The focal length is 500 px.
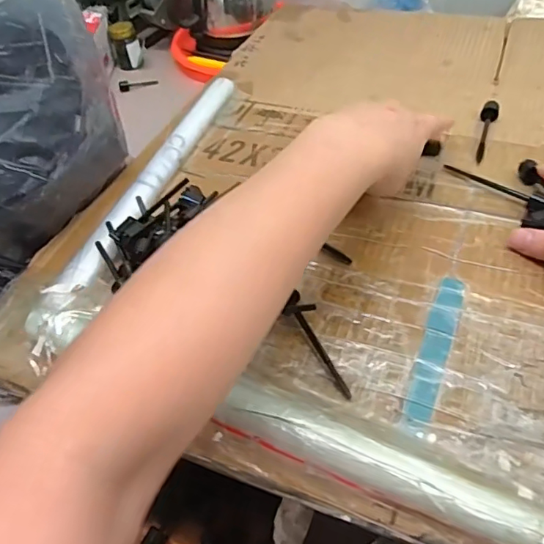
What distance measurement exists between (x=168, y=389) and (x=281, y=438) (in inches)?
3.78

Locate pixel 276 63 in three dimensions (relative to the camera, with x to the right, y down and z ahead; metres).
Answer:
(0.005, -0.238, 0.575)

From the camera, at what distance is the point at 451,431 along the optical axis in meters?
0.260

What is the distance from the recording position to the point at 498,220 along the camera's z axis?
36.1 cm

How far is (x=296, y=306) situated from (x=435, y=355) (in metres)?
0.087

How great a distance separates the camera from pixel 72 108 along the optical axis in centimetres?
37.9

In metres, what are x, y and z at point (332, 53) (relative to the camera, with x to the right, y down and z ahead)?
(0.071, -0.256, 0.590)

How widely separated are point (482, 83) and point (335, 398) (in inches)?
15.56

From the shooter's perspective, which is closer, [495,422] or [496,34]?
[495,422]

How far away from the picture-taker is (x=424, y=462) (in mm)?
236

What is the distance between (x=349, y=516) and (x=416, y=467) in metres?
0.039

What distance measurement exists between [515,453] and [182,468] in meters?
0.232

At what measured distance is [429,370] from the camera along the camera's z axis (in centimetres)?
28.6

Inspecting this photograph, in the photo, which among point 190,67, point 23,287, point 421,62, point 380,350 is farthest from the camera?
point 190,67

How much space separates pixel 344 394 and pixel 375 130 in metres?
0.152

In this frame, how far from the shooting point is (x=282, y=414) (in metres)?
0.258

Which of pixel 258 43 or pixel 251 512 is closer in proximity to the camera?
pixel 251 512

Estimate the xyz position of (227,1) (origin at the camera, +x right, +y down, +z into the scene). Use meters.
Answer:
(-0.073, -0.448, 0.835)

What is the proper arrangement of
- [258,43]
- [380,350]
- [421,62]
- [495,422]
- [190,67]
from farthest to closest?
[190,67] → [258,43] → [421,62] → [380,350] → [495,422]

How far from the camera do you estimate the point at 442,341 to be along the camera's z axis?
29.9cm

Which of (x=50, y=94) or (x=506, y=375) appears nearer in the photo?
(x=506, y=375)

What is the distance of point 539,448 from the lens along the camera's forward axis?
0.251 m

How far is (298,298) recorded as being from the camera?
0.322 m
